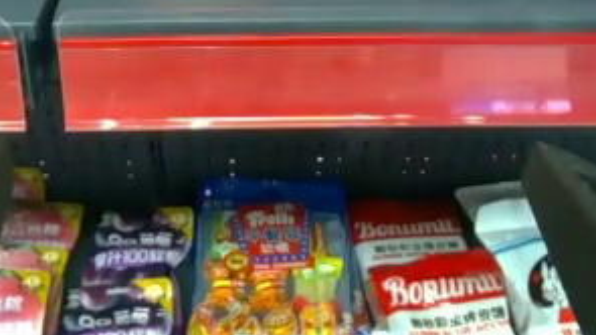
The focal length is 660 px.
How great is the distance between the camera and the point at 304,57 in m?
0.33

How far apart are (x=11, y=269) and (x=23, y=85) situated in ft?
1.18

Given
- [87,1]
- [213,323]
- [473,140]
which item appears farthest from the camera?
[473,140]

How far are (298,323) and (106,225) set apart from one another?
23.3 cm

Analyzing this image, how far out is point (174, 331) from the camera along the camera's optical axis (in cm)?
61.1

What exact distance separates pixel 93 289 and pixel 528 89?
455mm

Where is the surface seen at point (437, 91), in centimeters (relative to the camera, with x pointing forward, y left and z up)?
(33.9, -6.8, 3.7)

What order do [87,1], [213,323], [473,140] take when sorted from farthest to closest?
[473,140]
[213,323]
[87,1]

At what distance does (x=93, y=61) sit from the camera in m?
0.32

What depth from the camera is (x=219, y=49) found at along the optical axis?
31.9 cm

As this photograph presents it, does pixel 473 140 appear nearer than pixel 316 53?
No

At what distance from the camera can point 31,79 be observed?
31.6cm

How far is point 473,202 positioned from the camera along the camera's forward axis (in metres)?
0.72

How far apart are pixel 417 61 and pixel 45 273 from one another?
0.44 metres

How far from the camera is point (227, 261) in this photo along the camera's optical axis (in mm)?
644

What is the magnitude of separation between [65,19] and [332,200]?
0.44m

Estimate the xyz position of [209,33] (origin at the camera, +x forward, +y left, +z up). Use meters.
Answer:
(0.318, 0.044, 0.065)

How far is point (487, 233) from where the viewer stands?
2.266 feet

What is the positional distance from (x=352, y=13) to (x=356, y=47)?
0.65 inches

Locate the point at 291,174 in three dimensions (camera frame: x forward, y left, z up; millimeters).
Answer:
(738, 9, -8)

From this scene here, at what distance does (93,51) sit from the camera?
313mm

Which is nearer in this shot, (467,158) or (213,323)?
(213,323)

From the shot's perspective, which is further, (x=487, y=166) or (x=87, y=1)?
(x=487, y=166)
